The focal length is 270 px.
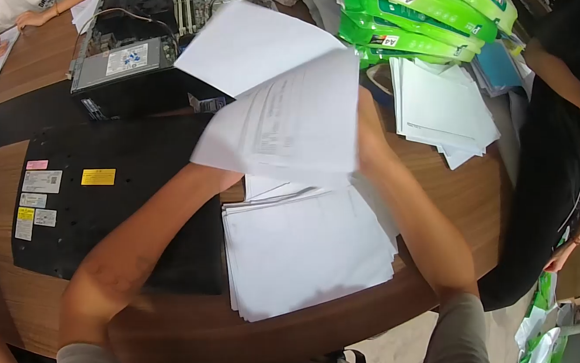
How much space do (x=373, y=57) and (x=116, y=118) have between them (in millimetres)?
482

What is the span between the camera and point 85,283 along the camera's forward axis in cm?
22.4

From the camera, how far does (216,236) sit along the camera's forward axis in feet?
1.16

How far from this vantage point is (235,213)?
1.178 ft

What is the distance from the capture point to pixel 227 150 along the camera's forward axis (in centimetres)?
24.8

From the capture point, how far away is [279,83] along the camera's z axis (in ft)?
0.91

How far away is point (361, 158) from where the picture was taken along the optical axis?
0.32m

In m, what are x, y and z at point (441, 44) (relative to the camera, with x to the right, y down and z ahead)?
(0.332, -0.266, 0.441)

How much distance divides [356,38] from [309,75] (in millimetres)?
230

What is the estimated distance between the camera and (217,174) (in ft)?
1.01

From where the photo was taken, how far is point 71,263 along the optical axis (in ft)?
0.92

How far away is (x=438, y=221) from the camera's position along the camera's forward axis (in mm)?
306

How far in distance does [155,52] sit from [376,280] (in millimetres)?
472

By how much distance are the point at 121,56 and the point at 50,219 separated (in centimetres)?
28.8

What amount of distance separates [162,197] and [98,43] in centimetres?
40.2

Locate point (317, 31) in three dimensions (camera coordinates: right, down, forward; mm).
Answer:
(44, -202, 325)

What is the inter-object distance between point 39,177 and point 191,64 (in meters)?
0.33

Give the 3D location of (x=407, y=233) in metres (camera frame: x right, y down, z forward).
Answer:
(0.167, 0.076, 0.348)
